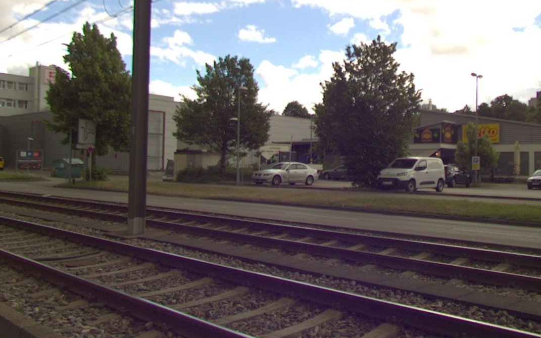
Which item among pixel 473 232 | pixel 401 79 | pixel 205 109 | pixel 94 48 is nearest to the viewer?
pixel 473 232

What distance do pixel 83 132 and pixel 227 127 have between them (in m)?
11.4

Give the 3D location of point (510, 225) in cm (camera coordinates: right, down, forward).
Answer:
(709, 163, 1430)

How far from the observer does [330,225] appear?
12766 millimetres

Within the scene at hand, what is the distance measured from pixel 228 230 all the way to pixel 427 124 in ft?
151

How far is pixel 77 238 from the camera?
945 centimetres

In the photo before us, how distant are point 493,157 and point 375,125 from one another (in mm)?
17836

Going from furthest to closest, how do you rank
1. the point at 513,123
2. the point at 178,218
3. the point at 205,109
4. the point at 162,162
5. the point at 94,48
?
the point at 162,162 → the point at 513,123 → the point at 94,48 → the point at 205,109 → the point at 178,218

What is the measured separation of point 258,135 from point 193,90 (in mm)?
5628

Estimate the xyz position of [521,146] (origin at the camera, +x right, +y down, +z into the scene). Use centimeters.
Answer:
(2420, -207, 4637)

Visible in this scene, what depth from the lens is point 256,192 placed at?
1015 inches

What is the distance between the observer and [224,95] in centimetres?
3455

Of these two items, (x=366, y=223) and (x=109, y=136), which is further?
(x=109, y=136)

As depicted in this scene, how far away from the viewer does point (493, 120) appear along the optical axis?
4811 cm

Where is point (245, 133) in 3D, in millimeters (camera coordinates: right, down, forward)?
(-1599, -2347, 34673)

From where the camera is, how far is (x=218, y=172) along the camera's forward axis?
36.8 meters

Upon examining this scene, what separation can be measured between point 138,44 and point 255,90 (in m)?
26.8

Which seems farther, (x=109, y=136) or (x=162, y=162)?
(x=162, y=162)

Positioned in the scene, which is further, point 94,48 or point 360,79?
point 94,48

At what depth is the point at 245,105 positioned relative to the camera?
114 ft

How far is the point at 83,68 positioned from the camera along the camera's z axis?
131ft

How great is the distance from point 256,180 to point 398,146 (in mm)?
9220

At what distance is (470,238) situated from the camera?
411 inches
